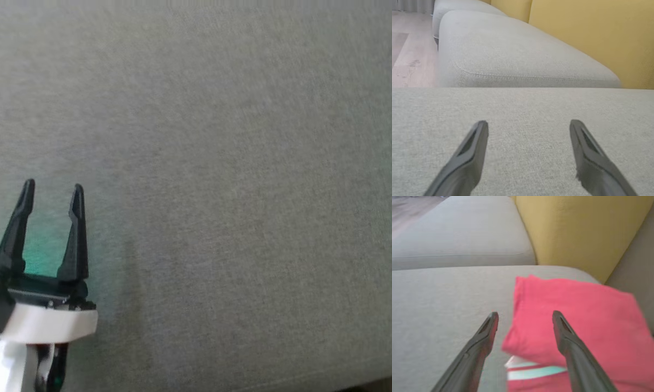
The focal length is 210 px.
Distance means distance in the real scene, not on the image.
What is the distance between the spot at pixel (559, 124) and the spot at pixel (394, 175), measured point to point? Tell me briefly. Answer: 17.1 cm or so.
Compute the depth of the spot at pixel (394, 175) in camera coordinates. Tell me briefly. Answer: It's roughly 15.0 cm from the lens.
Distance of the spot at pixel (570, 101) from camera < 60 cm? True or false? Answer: true
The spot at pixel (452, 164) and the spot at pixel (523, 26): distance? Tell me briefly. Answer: It's about 109.7 cm.
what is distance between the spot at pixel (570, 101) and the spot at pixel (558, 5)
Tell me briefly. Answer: It's about 99.1 cm.
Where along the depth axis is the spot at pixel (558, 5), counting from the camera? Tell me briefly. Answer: Depth: 116.4 cm.
